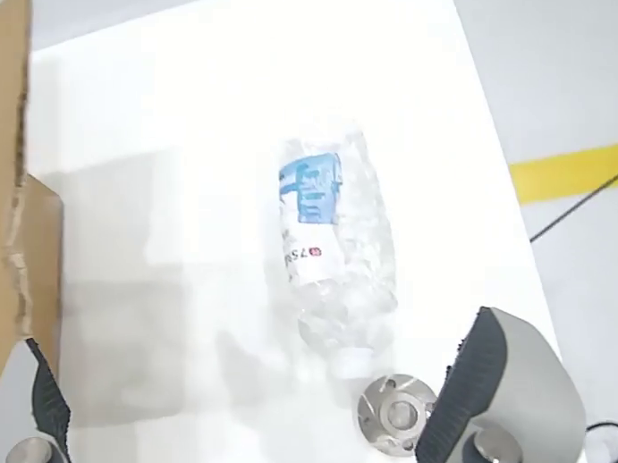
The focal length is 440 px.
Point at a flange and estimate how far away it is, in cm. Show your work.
Pixel: (396, 417)
Edges: (375, 447), (409, 375)
Size in pixels = sqrt((409 - 375)^2 + (447 - 375)^2) = 80 px
True size ≈ 5.6 cm
Depth = focal length * true size / size in pixels = 440 * 5.6 / 80 = 30.8 cm
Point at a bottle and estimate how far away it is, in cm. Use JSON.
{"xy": [333, 242], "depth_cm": 29.1}
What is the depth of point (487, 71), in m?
1.006
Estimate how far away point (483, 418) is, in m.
0.083
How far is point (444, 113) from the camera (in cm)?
34.5
